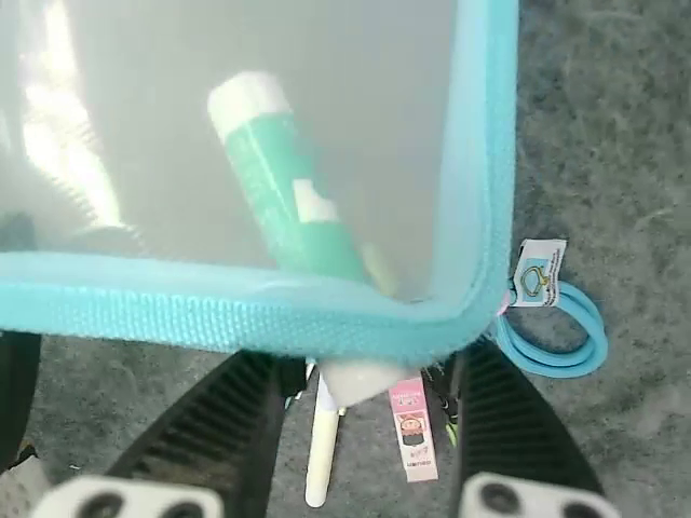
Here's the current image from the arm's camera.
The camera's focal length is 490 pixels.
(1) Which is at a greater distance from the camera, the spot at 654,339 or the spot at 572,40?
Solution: The spot at 654,339
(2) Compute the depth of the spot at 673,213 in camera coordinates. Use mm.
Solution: 210 millimeters
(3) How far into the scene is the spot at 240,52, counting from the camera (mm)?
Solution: 185 millimeters
